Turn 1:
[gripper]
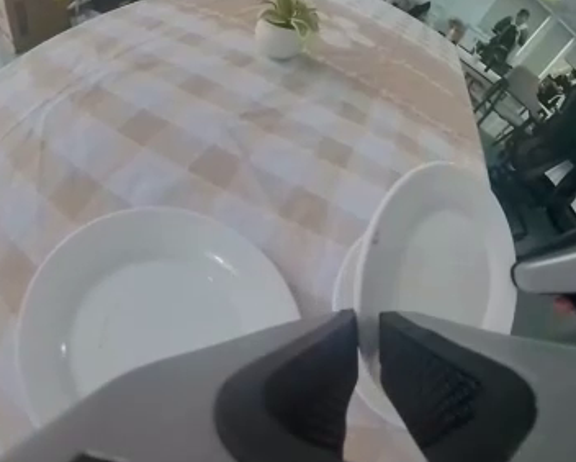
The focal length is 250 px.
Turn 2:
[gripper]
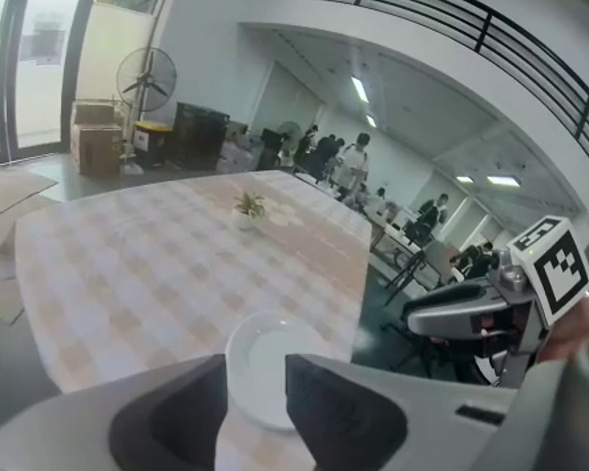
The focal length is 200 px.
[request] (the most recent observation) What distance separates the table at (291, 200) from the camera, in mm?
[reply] About 785 mm.
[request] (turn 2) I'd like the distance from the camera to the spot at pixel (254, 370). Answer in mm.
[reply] About 202 mm.
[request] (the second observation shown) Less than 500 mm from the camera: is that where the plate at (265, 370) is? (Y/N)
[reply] Y.
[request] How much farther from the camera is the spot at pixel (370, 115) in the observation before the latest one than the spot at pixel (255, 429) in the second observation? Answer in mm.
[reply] 95 mm.
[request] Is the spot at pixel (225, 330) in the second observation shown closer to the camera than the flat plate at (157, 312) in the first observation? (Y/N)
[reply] N.
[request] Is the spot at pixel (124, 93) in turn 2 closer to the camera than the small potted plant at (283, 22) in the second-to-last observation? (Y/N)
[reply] N.
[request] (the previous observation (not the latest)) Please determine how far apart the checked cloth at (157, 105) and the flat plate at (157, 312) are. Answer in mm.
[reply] About 163 mm.
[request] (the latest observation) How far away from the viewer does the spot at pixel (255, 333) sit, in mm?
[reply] About 242 mm.
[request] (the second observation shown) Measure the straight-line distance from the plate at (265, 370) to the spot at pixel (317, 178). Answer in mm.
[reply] About 2868 mm.
